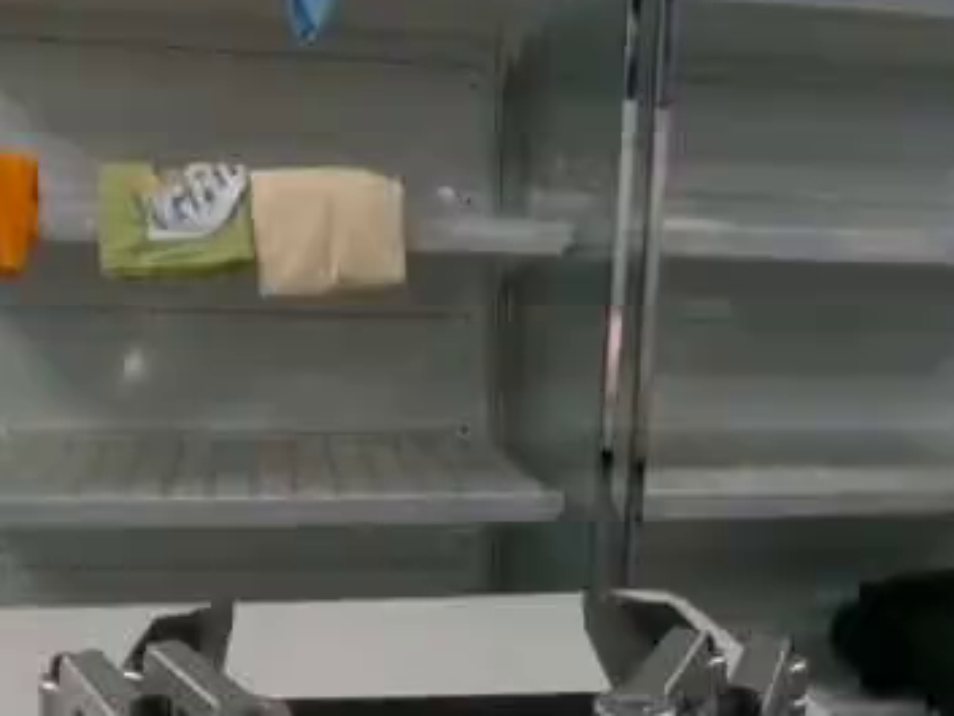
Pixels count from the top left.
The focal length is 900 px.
1. Check whether the width of the cloth at pixel [325, 212] is under 40 cm.
A. Yes B. No
A
2. Estimate depth: the cloth at pixel [325, 212].
A. 24.4 cm B. 52.6 cm C. 245.0 cm D. 113.5 cm
D
